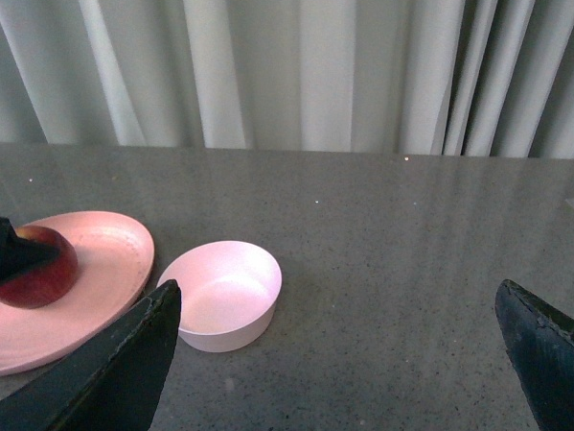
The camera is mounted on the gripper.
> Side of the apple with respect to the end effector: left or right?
left
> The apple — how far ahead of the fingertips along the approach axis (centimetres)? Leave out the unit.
21.2
